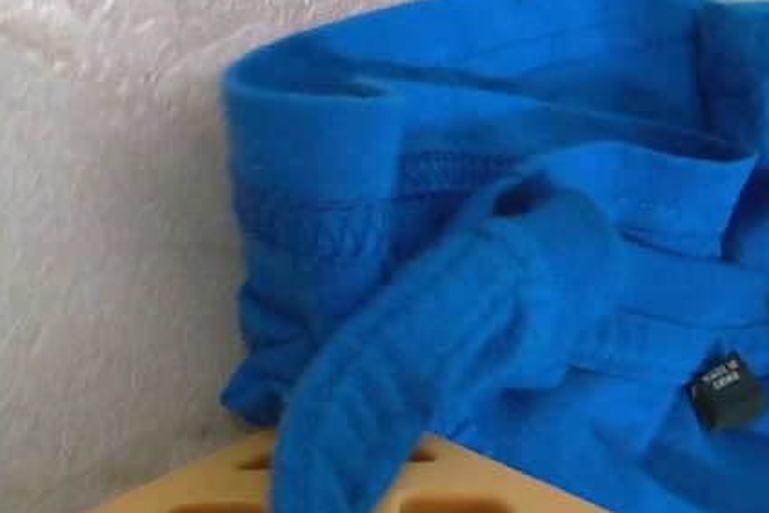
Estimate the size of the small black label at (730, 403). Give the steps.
Actual span ≈ 1.5 cm
Edges: (707, 369), (745, 425)
Span in pixels = √((745 − 707)² + (425 − 369)²) = 68 px
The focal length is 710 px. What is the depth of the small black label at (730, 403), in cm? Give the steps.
Depth = focal length × actual span ÷ span in pixels = 710 × 1.5 ÷ 68 = 15.7 cm
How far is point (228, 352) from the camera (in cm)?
9.8
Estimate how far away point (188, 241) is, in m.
0.10
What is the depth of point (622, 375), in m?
0.13
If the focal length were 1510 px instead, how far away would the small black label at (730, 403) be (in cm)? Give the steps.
Depth = focal length × actual span ÷ span in pixels = 1510 × 1.5 ÷ 68 = 33.3 cm
